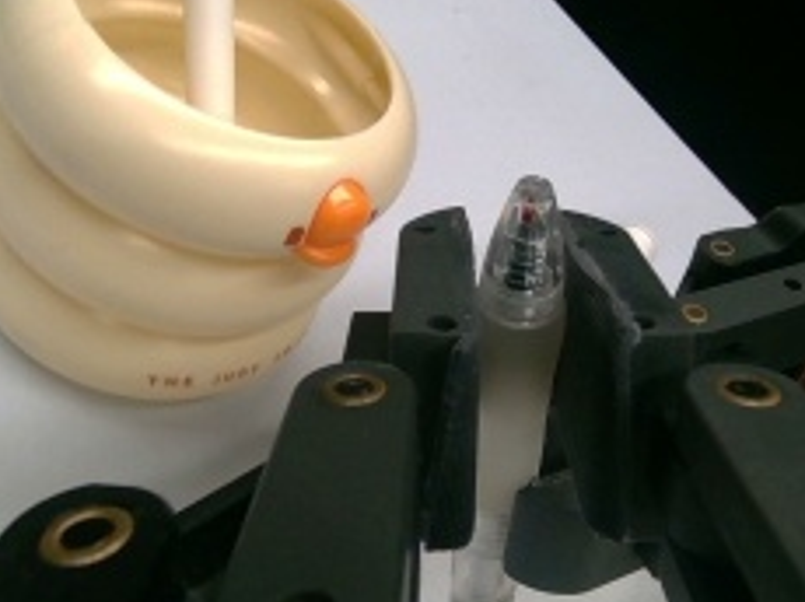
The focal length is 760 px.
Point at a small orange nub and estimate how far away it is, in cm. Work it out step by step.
Pixel: (341, 215)
Edge pixels: (317, 262), (359, 186)
Apparent size = √((359 - 317)² + (262 - 186)²) = 87 px
True size ≈ 2.0 cm
Depth = focal length × true size / apparent size = 760 × 2.0 / 87 = 17.5 cm
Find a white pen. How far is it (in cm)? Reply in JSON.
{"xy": [523, 302], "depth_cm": 9.6}
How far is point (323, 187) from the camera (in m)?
0.17
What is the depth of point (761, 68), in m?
0.76
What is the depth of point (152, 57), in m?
0.21
